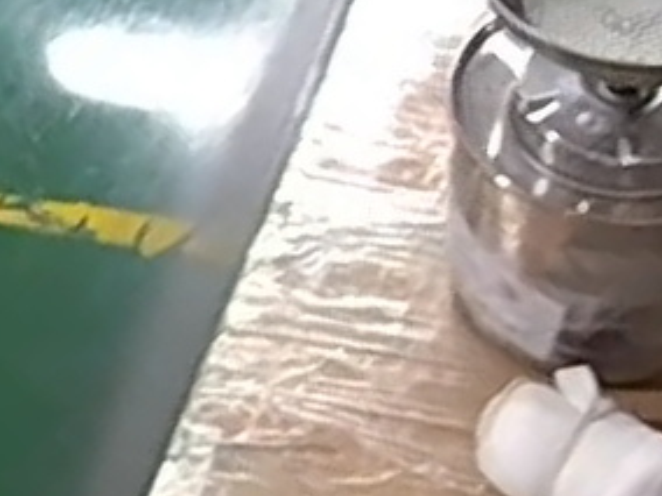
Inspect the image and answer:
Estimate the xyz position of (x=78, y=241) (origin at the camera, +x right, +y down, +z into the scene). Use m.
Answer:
(-0.132, -0.004, 0.809)

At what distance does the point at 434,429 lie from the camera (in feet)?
2.234

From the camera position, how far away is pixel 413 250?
75.4 centimetres

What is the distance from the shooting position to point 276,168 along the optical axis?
2.598 ft

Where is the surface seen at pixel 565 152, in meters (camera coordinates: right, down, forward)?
(0.094, -0.039, 0.634)

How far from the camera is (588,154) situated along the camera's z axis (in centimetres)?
63.0

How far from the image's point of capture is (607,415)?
642mm

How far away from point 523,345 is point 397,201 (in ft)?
0.401

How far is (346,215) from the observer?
77.6 centimetres

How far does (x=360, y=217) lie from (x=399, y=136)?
6.3 centimetres

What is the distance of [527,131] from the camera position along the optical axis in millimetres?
649

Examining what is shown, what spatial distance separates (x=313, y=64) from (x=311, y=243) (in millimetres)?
152

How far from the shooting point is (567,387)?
65.2 centimetres

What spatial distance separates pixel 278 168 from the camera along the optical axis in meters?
0.791

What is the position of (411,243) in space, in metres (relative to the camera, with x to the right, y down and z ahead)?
(0.038, -0.002, 0.756)
